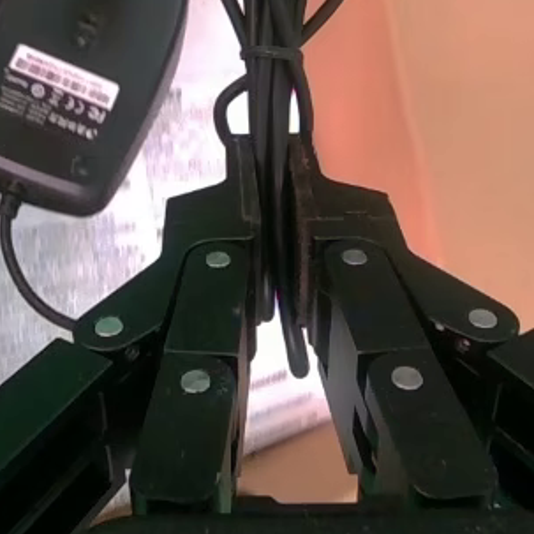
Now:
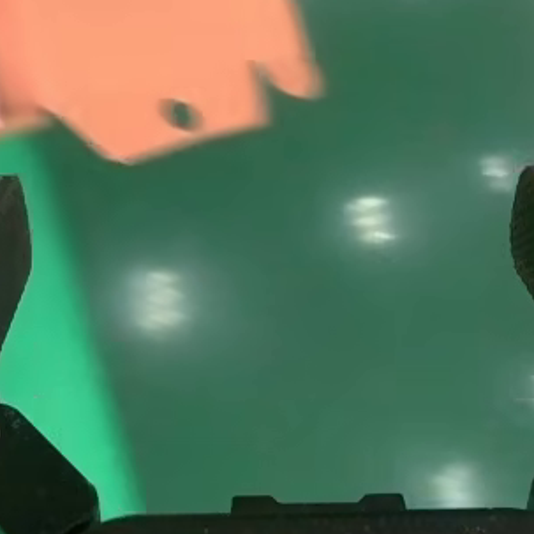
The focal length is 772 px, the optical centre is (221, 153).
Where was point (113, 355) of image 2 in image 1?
out of view
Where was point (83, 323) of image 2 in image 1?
out of view
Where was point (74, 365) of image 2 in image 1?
out of view
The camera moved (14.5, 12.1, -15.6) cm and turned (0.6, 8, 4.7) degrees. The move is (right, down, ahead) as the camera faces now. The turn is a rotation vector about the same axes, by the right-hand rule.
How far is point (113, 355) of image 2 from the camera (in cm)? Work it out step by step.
Same point in image 1: out of view, so can't triangulate
Depth ~ 51.4 cm
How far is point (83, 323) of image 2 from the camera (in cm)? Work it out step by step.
Same point in image 1: out of view, so can't triangulate
Depth ~ 49.6 cm
